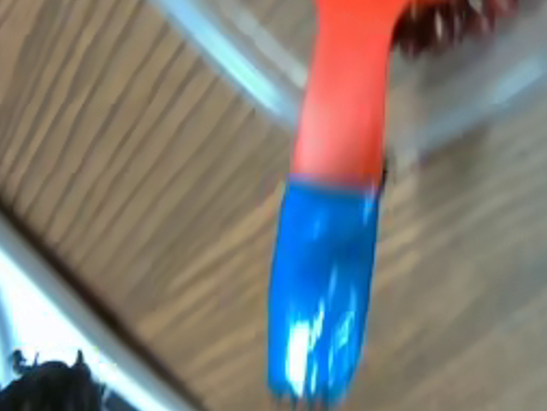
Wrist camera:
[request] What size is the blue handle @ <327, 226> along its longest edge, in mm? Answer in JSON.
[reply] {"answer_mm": 48}
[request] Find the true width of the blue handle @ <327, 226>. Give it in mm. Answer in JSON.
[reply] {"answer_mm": 22}
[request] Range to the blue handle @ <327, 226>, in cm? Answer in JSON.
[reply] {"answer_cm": 15.1}
